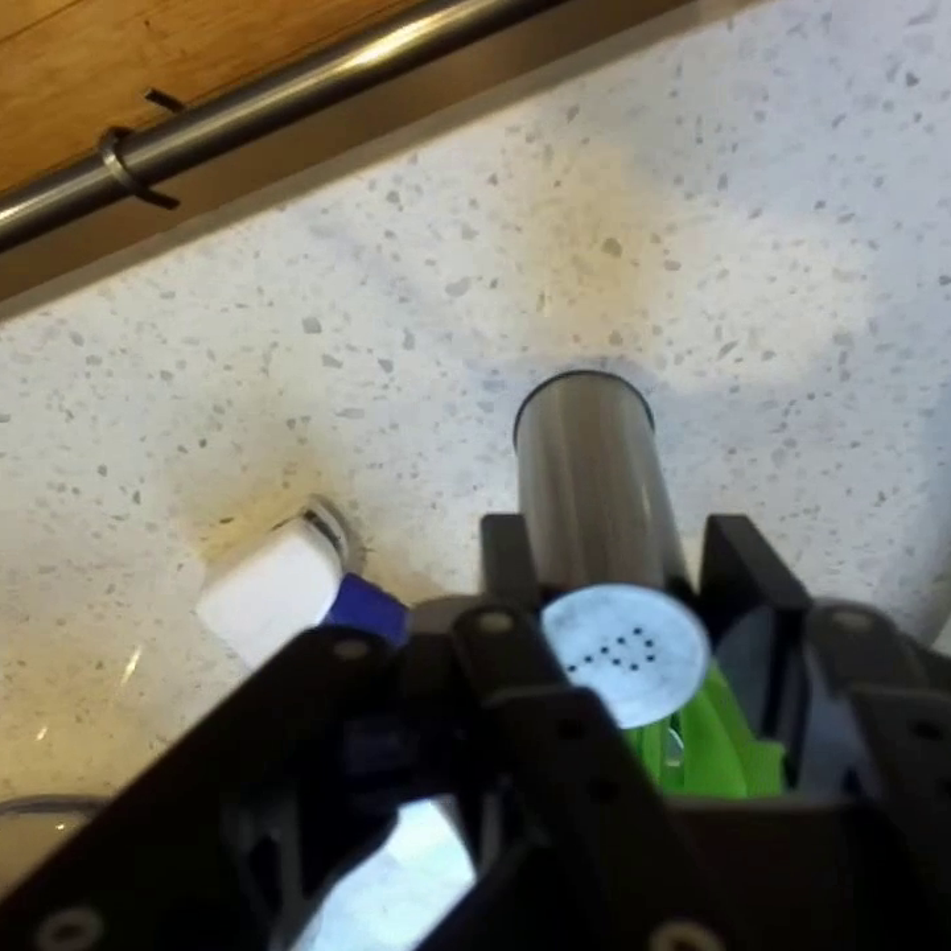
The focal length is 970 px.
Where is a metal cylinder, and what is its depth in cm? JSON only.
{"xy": [592, 484], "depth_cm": 18.0}
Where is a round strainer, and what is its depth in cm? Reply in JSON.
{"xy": [626, 635], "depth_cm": 15.7}
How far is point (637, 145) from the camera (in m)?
0.214
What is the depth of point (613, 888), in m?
0.074
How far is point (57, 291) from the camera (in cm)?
24.8
